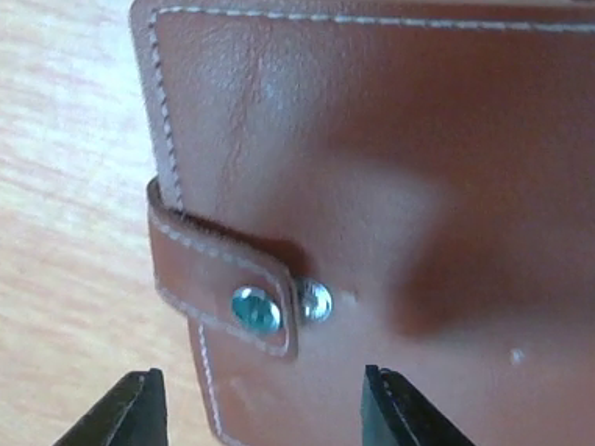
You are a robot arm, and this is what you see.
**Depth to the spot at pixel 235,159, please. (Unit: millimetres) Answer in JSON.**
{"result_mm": 93}

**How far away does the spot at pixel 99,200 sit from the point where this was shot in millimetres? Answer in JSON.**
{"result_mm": 128}

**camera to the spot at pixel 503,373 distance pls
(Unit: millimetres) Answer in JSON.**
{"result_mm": 104}

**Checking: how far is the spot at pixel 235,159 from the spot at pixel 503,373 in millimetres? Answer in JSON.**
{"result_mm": 56}

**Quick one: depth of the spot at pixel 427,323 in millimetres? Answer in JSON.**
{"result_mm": 101}

